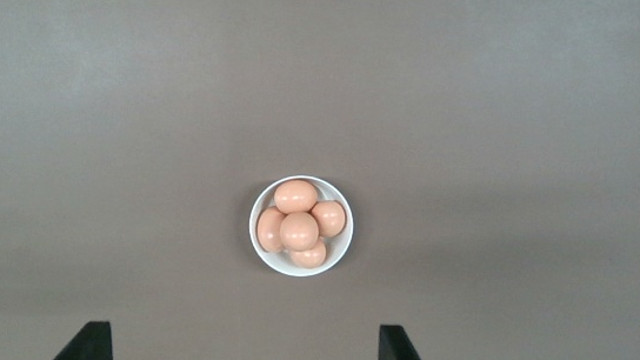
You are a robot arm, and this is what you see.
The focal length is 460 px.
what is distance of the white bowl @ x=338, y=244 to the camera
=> I'd say 53.3 centimeters.
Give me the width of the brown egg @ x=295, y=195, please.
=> My estimate is 3.5 centimeters.
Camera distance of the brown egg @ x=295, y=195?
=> About 51.8 centimeters from the camera.
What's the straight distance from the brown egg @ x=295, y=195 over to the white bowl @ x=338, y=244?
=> I get 7.7 centimeters.
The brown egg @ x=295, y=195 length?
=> 4.9 centimeters or so.
